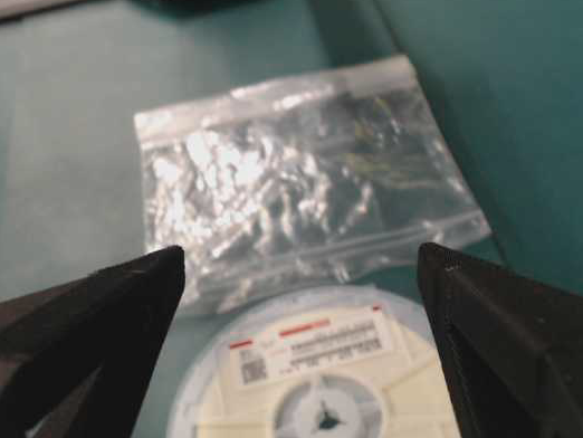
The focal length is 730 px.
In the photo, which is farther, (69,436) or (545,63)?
(545,63)

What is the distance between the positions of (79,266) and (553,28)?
0.41 metres

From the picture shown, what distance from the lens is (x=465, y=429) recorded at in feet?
0.41

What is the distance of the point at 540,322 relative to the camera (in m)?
0.10

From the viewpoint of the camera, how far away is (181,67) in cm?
63.9

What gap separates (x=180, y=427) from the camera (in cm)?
40.1

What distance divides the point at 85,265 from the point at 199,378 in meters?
0.13

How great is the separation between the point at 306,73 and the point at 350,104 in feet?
0.20

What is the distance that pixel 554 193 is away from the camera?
476 mm

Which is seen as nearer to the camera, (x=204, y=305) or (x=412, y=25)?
(x=204, y=305)

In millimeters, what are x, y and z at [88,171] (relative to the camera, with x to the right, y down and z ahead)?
(-158, -37, 568)

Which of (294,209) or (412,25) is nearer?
(294,209)

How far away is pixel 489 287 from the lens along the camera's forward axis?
0.373 feet

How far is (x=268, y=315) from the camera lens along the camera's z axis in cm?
44.5

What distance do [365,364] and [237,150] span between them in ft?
0.69

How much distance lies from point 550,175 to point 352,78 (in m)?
0.18

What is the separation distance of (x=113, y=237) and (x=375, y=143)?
0.658 feet

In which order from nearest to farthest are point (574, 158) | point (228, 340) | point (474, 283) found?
point (474, 283) < point (228, 340) < point (574, 158)

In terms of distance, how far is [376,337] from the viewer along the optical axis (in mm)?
423

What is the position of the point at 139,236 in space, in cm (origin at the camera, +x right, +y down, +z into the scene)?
(-10.7, 1.2, 51.2)

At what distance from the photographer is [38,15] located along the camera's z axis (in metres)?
0.74

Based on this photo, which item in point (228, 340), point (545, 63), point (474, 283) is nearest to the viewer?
point (474, 283)

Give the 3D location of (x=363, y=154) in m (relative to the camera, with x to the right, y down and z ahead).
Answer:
(0.052, -0.046, 0.527)
